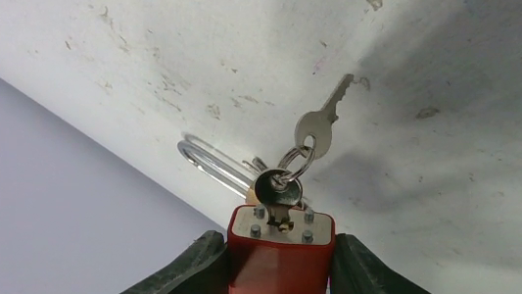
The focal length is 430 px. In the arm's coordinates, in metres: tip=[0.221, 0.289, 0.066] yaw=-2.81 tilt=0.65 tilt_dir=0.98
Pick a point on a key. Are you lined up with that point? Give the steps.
Key: at (277, 199)
Where the gripper would land if lowered vertically: (355, 109)
Error right in the picture ≈ -0.004 m
Error up in the picture ≈ 0.015 m, after correcting for the viewing angle (in raw pixels, the point is below the landing spot)
Picture right, in the arm's axes = (cos(yaw), sin(yaw)) = (cos(-2.81), sin(-2.81)) = (-0.946, -0.326)
Picture up, in the arm's axes = (-sin(yaw), cos(yaw)) = (0.326, -0.946)
Move = error right · picture right + error up · picture up = -0.004 · (-0.946, -0.326) + 0.015 · (0.326, -0.946) = (0.009, -0.013) m
Goal = tip + move = (0.221, 0.289) + (0.009, -0.013) = (0.230, 0.276) m
Length of the move = √(0.009² + (-0.013)²) = 0.016 m
Lined up (within 0.02 m)? 0.016 < 0.02, so yes
